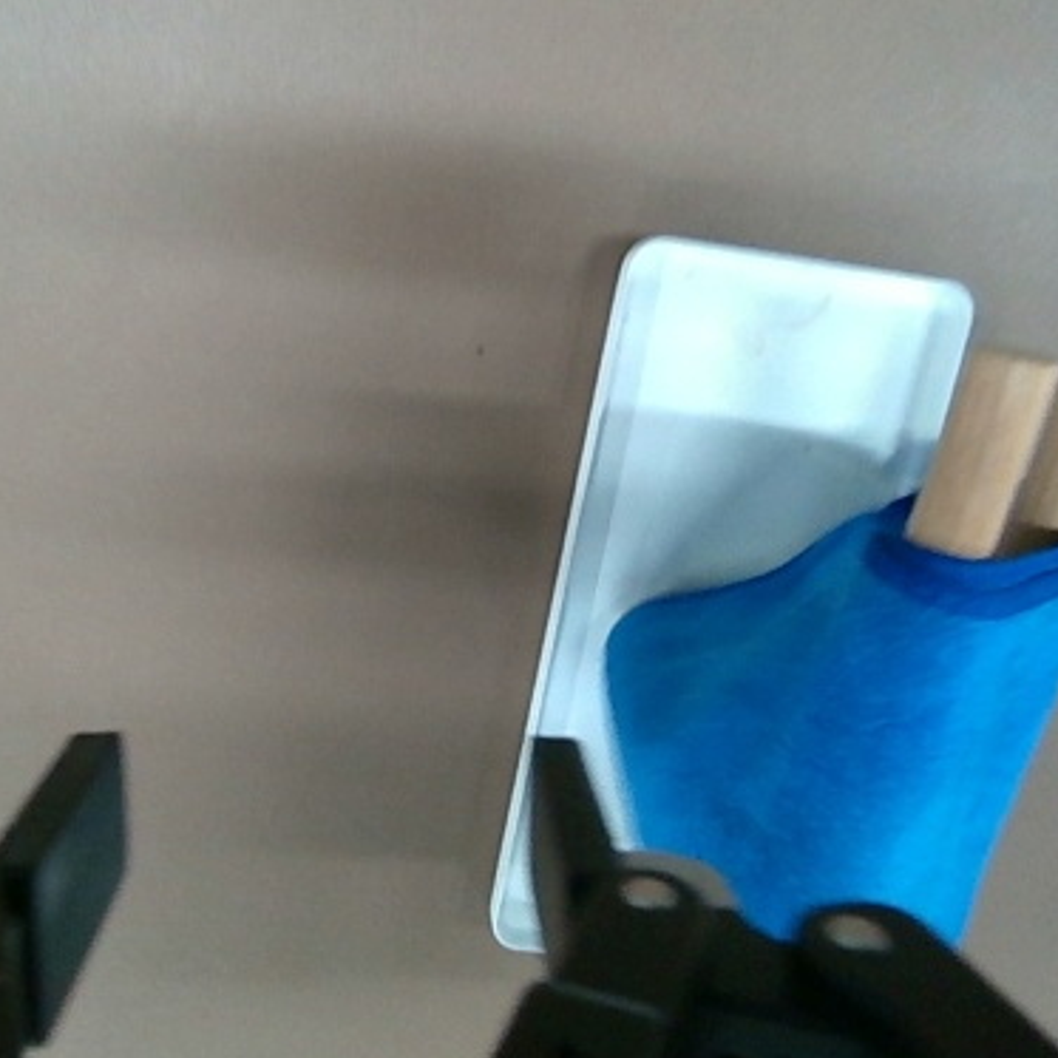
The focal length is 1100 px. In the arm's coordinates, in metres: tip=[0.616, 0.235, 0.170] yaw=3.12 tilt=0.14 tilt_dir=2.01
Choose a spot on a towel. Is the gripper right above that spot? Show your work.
Towel: at (832, 716)
Going straight down, the gripper lands at: (320, 501)
Error right in the picture ≈ 0.102 m
Error up in the picture ≈ -0.012 m
Picture right, in the arm's axes = (cos(yaw), sin(yaw)) = (cos(3.12), sin(3.12)) = (-1.000, 0.022)
Picture up, in the arm's axes = (-sin(yaw), cos(yaw)) = (-0.022, -1.000)
Move = error right × picture right + error up × picture up = 0.102 × (-1.000, 0.022) + (-0.012) × (-0.022, -1.000) = (-0.102, 0.014) m
Goal = tip + move = (0.616, 0.235) + (-0.102, 0.014) = (0.514, 0.249) m
Distance to move = √((-0.102)² + 0.014²) = 0.103 m
Lined up (within 0.02 m)? 0.103 ≥ 0.02, so no
